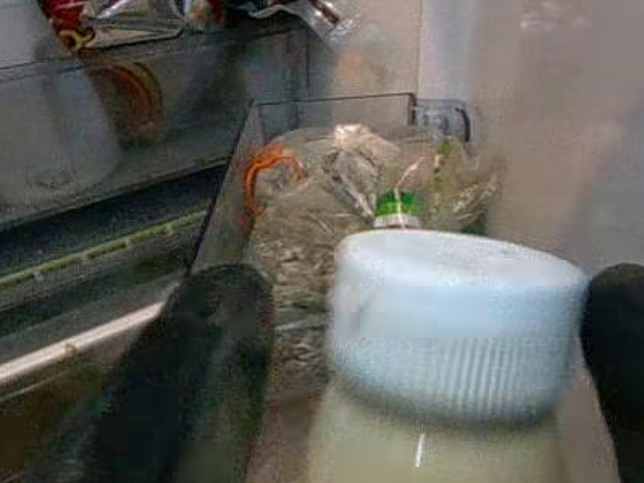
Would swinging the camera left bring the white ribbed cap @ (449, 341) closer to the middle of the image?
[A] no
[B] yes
[A]
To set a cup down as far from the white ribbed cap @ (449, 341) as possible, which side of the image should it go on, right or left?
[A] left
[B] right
[A]
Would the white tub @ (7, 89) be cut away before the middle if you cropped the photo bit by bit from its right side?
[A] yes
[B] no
[B]
